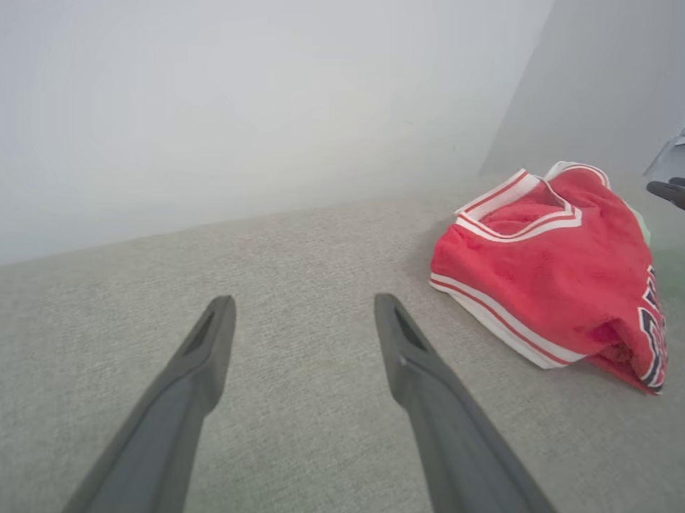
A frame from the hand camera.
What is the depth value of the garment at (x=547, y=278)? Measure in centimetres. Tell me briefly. The camera is separated from the garment at (x=547, y=278) by 25.5 centimetres.
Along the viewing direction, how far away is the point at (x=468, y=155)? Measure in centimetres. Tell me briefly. In this image, the depth of the point at (x=468, y=155) is roughly 74.8 centimetres.
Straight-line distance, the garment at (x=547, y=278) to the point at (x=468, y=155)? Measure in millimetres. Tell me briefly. Measured point to point, the garment at (x=547, y=278) and the point at (x=468, y=155) are 554 millimetres apart.
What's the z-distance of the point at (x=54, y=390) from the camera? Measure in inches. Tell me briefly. The z-distance from the camera to the point at (x=54, y=390) is 8.0 inches.
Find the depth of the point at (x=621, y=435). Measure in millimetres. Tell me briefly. The point at (x=621, y=435) has a depth from the camera of 236 millimetres.
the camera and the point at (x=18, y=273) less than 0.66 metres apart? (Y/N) Y
